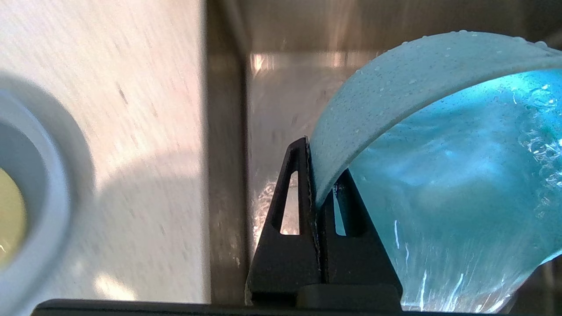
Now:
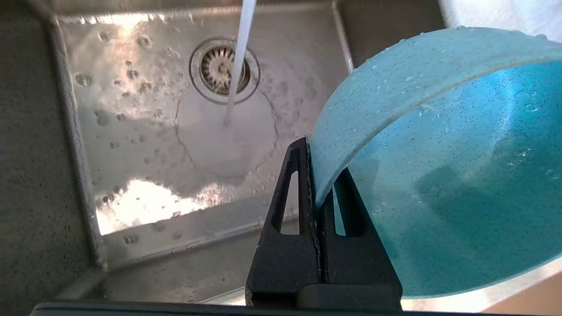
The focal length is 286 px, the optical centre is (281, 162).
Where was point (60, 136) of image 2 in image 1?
[240, 161]
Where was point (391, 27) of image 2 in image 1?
out of view
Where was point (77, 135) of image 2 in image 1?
[249, 159]
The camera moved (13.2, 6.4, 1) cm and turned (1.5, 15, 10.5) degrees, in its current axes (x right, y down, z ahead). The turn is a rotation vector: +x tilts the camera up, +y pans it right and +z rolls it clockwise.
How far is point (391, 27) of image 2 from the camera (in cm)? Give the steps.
In image 1: out of view, so can't triangulate
Depth by eye: about 43.6 cm
